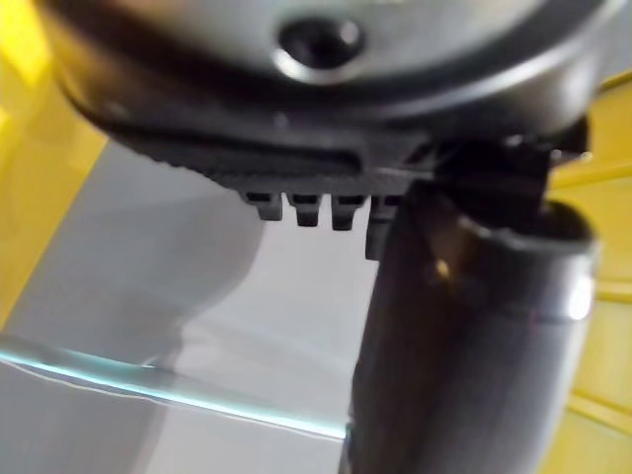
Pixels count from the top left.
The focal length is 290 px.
Distance of the point at 480,91 from the lens (mm)? Judging by eye, the point at 480,91 is 48 mm from the camera.
The point at 175,113 — depth (mm)? From the viewpoint of this photo, the point at 175,113 is 54 mm away.
Distance of the point at 545,329 from the lens (mm)? The camera sees the point at 545,329 at a depth of 43 mm.
